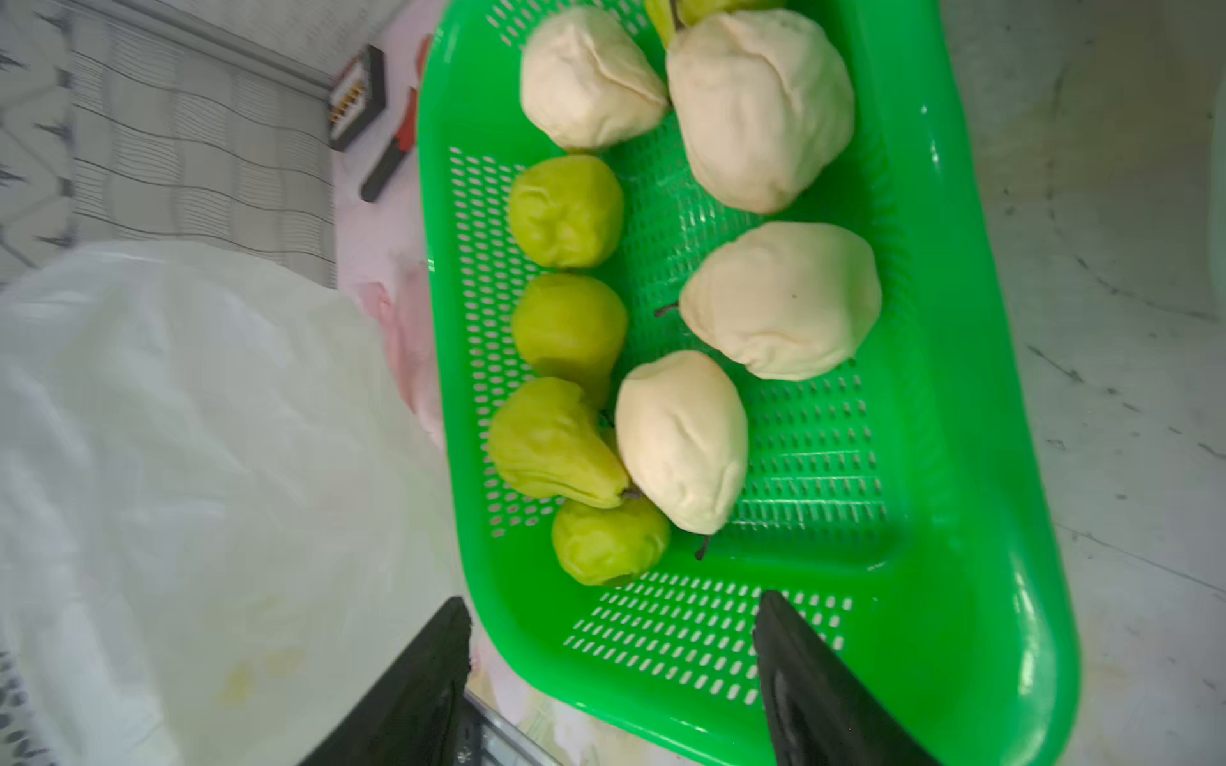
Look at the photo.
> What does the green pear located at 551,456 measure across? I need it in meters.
~0.062 m
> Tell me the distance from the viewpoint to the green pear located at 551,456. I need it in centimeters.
~22.3 cm
